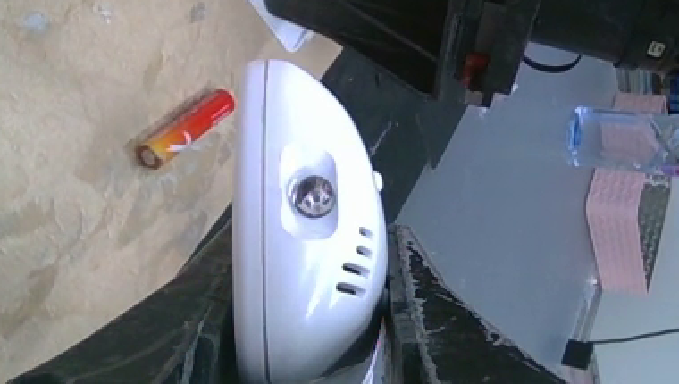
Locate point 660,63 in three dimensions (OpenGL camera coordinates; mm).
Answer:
(106, 42, -245)

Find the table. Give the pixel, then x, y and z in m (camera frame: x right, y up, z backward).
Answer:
(9, 31), at (-0.093, 0.046, -0.216)

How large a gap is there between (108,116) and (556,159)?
52.5 centimetres

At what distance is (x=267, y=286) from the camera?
97mm

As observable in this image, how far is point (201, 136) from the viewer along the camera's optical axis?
29.1cm

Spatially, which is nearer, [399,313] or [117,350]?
[117,350]

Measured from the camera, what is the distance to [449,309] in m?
0.109

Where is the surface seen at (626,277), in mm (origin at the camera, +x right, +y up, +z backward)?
(327, -96, -875)

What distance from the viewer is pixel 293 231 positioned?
9.8 cm

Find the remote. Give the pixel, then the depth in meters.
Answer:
[308,209], 0.101 meters

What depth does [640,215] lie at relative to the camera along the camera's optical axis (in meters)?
0.796

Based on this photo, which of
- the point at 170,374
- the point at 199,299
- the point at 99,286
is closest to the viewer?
the point at 170,374

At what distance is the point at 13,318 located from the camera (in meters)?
0.234

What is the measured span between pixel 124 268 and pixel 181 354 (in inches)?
7.45

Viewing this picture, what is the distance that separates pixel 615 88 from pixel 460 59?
0.631 meters

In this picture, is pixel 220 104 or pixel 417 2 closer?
pixel 417 2

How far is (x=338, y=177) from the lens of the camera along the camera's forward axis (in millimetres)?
102

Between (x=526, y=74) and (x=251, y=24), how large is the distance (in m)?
0.346

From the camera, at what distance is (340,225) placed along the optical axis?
10.1cm
